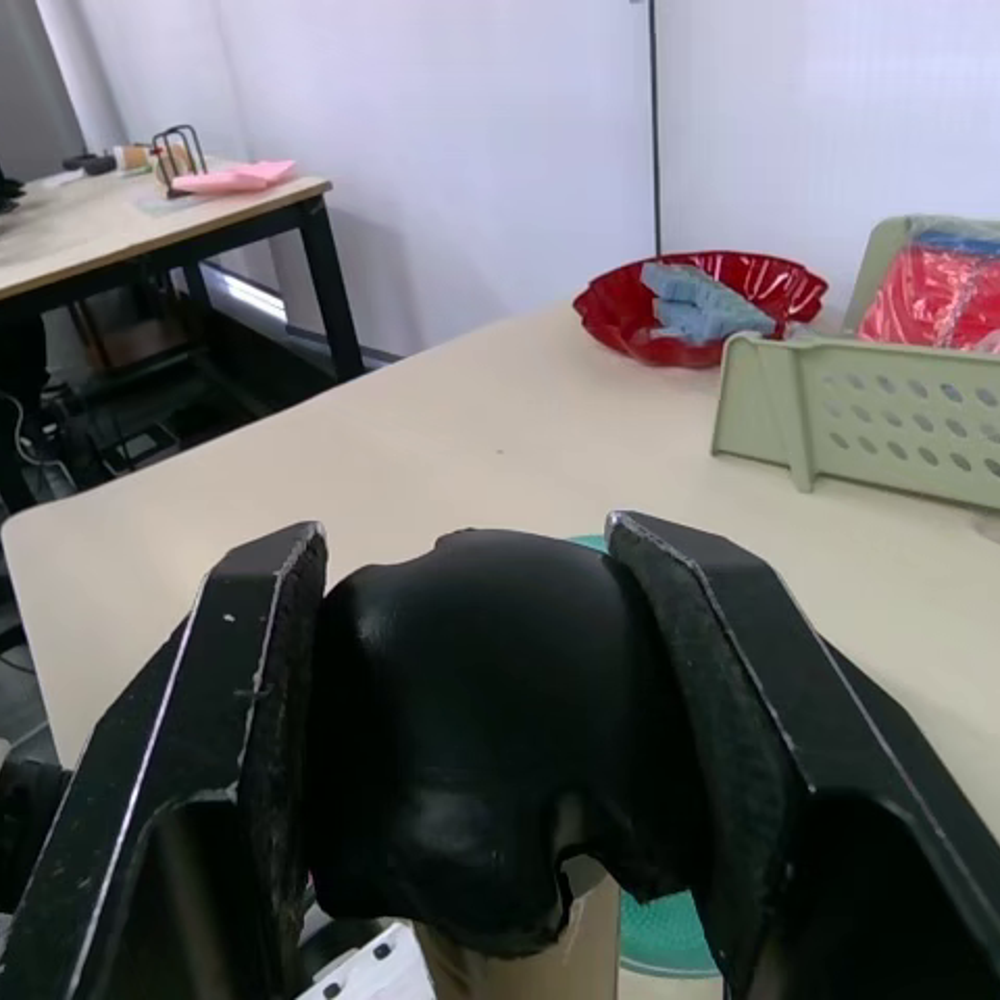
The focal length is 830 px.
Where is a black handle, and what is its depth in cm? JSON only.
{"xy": [482, 719], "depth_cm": 7.0}
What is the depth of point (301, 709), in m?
0.077
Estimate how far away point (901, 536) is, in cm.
51.7
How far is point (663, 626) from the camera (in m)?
0.079
